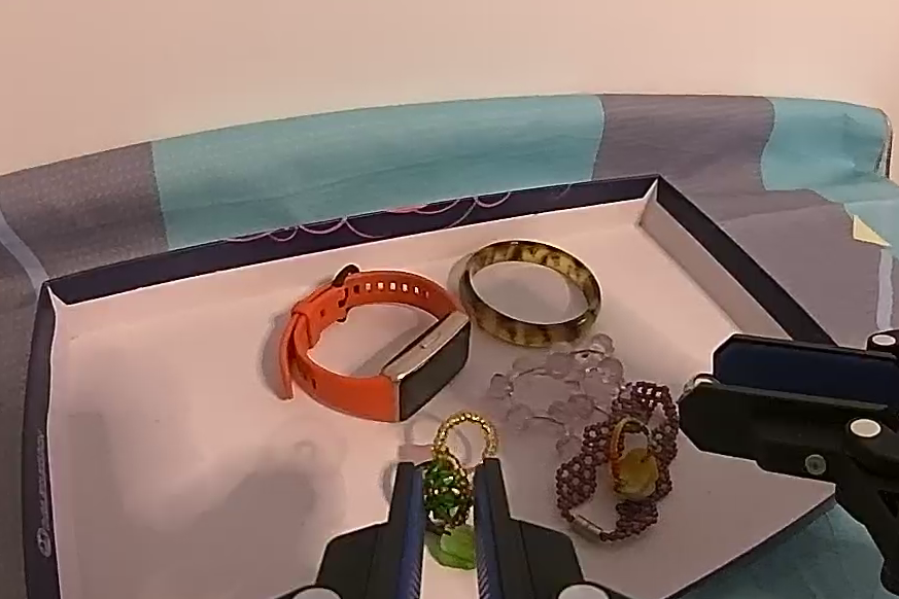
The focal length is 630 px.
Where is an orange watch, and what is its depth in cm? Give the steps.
Pixel: (389, 395)
Edge pixels: (288, 320), (463, 365)
Apparent span = √((463 - 288)² + (365 - 320)²) = 181 px
Real span ≈ 6.6 cm
Depth = focal length × real span / apparent span = 630 × 6.6 / 181 = 23.0 cm
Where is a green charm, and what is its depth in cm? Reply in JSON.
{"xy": [452, 549], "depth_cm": 18.0}
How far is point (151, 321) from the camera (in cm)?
24.0
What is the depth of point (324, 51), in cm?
28.8
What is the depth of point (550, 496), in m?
0.203
